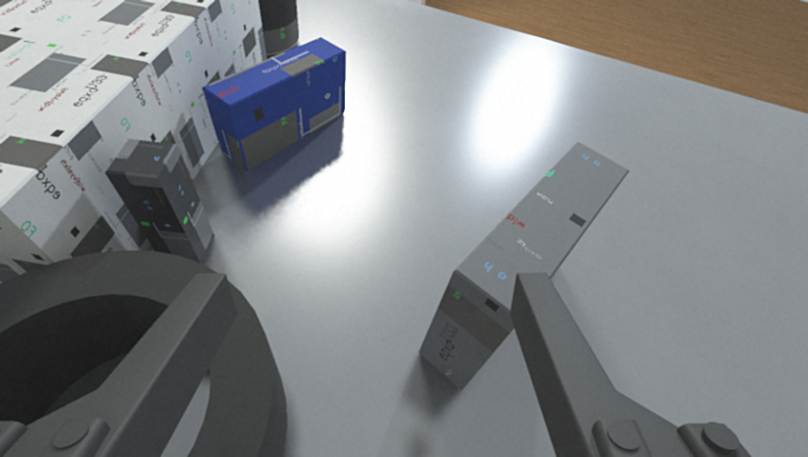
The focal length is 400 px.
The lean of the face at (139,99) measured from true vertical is 0 degrees.
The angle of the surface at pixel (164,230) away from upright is 0 degrees.
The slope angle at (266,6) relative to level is 90 degrees.
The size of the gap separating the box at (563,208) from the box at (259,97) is 0.150 m.
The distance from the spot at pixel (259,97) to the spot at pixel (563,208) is 0.169 m.
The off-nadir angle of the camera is 39 degrees.
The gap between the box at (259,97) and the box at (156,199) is 0.050 m.
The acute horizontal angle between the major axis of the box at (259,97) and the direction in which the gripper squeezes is 52 degrees.
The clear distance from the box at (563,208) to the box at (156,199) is 0.116 m.
